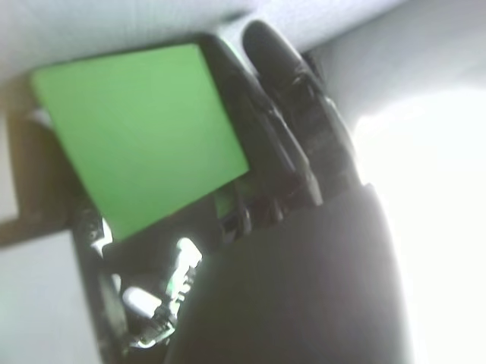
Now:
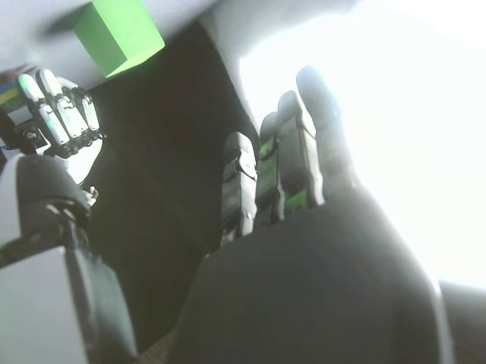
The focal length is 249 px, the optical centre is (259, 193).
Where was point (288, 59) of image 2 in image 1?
[454, 136]
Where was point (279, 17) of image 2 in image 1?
[464, 66]
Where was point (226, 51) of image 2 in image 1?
[338, 99]
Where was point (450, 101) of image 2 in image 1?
out of view
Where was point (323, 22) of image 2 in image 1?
out of view
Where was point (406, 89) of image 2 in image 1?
out of view
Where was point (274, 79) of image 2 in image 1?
[413, 156]
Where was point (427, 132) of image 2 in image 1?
out of view
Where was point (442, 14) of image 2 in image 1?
out of view
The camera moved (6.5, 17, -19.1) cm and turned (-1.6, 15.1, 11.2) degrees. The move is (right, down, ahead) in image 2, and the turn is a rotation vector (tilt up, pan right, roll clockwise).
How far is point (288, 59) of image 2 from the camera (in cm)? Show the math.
Match in image 1: (454, 136)
Lens distortion: small
With the camera's turn undone = (454, 136) rotated by (1.6, -15.1, -11.2) degrees = (353, 111)
Disparity in x = 353 - 288 = 65 px
Pixels from centre = 353 - 259 = 94 px
Depth = (focal length * move right - pixels from centre * move ahead) / disparity = (249 * 6.5 - 94 * (-19.1)) / 65 = (1618.5 - (-1795.4)) / 65 = 3413.9 / 65 = 52.5 cm
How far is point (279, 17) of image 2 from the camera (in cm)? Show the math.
Match in image 1: (464, 66)
Lens distortion: small
With the camera's turn undone = (464, 66) rotated by (1.6, -15.1, -11.2) degrees = (350, 49)
Disparity in x = 350 - 279 = 71 px
Pixels from centre = 350 - 259 = 91 px
Depth = (focal length * move right - pixels from centre * move ahead) / disparity = (249 * 6.5 - 91 * (-19.1)) / 71 = (1618.5 - (-1738.1)) / 71 = 3356.6 / 71 = 47.3 cm
